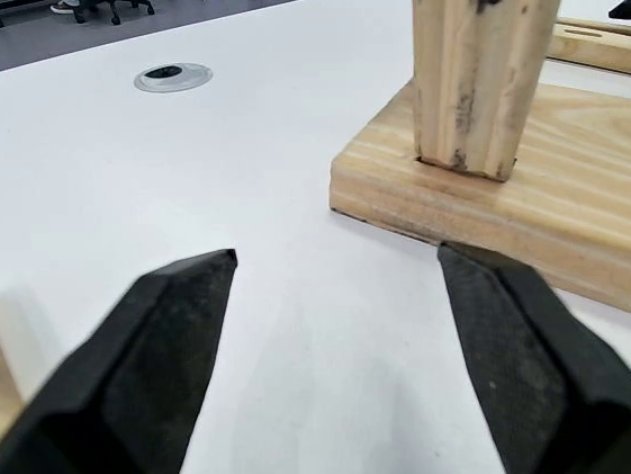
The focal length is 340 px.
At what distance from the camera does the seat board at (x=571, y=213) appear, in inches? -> 5.4 inches.
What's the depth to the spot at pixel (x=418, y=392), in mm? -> 121 millimetres.
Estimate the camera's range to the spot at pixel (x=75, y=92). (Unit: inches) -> 11.8 inches.
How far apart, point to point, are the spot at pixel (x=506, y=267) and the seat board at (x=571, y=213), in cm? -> 9.4 centimetres.
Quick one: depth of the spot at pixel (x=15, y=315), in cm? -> 14.7 centimetres.
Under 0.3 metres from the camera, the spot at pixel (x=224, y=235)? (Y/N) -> Y.
